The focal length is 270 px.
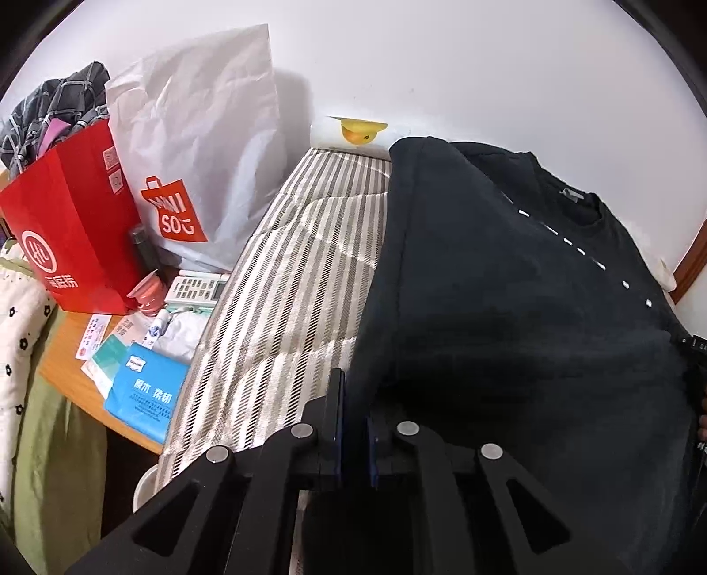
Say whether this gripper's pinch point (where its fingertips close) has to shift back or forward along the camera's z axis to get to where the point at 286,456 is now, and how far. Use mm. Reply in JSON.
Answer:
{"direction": "back", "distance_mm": 65}

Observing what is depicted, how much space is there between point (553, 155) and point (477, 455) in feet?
1.42

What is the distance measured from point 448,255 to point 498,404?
0.293 ft

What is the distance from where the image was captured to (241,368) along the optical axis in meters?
0.12

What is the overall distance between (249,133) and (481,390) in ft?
1.05

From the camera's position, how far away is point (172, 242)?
30.7 cm

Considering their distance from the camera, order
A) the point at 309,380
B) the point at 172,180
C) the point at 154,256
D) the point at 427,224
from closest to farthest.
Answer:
the point at 309,380 → the point at 427,224 → the point at 172,180 → the point at 154,256

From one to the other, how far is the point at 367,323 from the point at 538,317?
0.12 metres

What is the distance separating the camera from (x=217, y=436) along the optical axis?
0.331 ft

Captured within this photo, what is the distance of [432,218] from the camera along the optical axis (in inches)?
6.88

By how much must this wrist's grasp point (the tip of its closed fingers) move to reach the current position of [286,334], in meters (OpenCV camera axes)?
(-0.032, -0.021, 0.007)

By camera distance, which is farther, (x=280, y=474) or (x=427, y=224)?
(x=427, y=224)

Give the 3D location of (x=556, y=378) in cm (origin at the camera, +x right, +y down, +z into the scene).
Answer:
(12.4, 4.3, 12.6)

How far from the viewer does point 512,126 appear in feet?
0.85

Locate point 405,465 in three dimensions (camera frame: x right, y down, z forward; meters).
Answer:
(0.016, 0.046, 0.068)

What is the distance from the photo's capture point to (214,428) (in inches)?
4.04

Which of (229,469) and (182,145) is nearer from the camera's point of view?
(229,469)

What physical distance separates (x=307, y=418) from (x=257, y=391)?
0.133ft

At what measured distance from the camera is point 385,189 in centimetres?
24.4

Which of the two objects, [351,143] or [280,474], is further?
[351,143]

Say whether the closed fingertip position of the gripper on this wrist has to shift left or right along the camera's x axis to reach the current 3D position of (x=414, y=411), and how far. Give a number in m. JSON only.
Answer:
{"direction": "right", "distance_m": 0.029}

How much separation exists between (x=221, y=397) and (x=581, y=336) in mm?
234

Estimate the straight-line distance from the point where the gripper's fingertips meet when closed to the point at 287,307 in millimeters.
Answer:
52

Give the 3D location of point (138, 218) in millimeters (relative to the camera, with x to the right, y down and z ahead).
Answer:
(-300, -126, 283)

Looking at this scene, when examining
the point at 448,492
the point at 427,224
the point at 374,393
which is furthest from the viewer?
the point at 427,224

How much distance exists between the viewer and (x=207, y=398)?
110 mm

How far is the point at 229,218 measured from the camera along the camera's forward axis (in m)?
0.29
